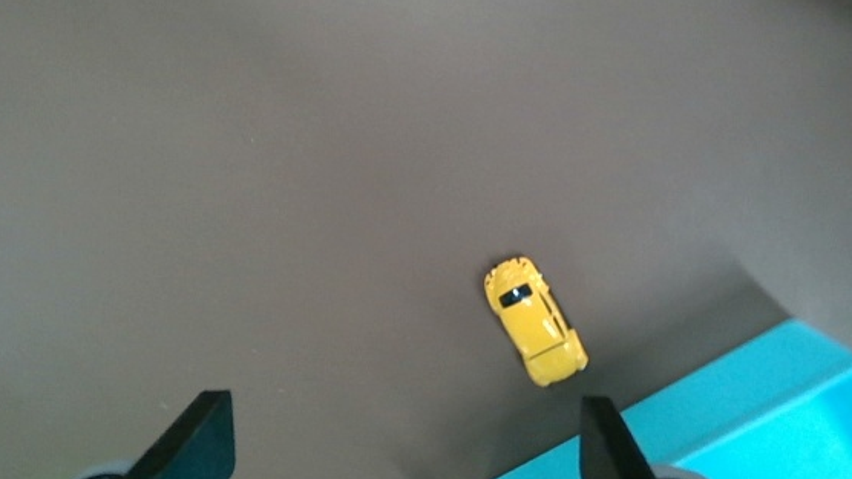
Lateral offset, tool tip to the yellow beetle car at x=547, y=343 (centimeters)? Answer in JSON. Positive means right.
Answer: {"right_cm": 8.7}
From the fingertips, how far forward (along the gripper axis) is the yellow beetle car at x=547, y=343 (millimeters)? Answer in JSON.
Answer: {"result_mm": 281}
